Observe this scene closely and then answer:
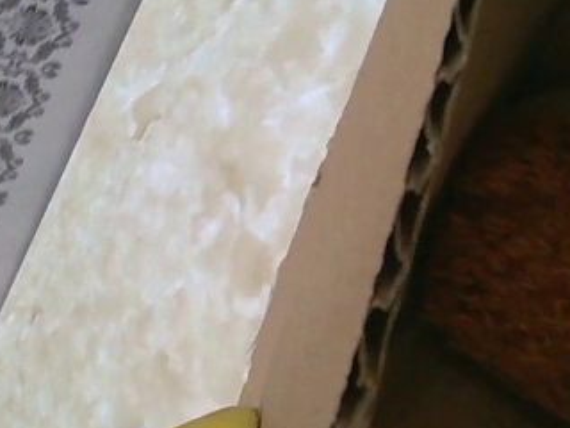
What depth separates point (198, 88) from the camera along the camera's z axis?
0.461m

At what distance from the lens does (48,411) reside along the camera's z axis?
58.3cm

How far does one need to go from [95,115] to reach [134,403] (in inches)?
8.60

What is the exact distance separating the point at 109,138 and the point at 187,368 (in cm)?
18.1

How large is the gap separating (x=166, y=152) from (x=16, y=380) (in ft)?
0.917

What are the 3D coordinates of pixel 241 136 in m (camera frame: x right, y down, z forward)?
(-0.027, -0.048, 0.437)

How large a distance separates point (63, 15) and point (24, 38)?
0.031 meters

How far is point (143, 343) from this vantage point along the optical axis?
0.500 m

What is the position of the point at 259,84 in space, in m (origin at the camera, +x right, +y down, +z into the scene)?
(-0.016, -0.079, 0.426)

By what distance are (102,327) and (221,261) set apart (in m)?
0.141

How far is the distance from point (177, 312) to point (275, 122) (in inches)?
5.93

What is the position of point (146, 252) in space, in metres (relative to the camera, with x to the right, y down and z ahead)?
(-0.098, 0.027, 0.497)

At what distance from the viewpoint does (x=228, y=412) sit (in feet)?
0.293

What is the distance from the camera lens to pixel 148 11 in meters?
0.493

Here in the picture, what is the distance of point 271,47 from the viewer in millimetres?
419

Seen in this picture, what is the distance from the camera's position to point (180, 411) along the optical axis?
47.6 centimetres

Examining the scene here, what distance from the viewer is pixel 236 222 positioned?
0.440 m

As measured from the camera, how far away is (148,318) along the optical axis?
0.497 m
